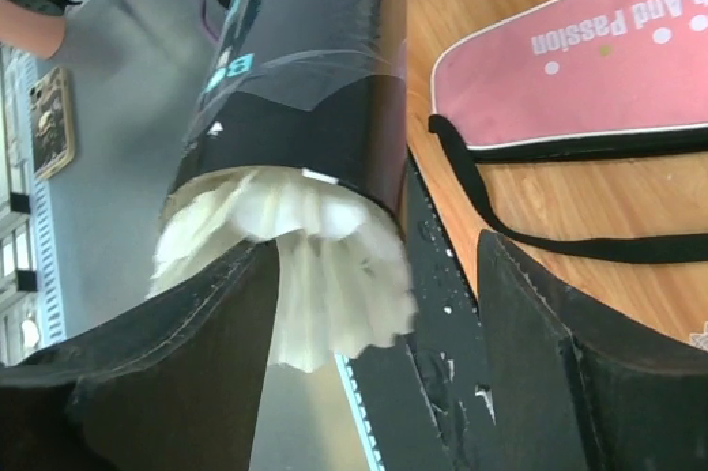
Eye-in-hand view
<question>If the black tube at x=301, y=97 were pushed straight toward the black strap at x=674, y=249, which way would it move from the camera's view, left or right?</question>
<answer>right</answer>
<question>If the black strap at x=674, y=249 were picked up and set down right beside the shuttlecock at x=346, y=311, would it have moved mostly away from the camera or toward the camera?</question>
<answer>toward the camera</answer>
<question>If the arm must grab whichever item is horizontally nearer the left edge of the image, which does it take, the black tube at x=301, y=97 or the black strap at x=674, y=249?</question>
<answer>the black tube</answer>
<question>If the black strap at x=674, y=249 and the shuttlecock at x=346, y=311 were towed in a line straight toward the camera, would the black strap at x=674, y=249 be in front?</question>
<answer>no</answer>
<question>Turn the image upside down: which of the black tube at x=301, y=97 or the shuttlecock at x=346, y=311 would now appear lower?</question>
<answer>the black tube</answer>
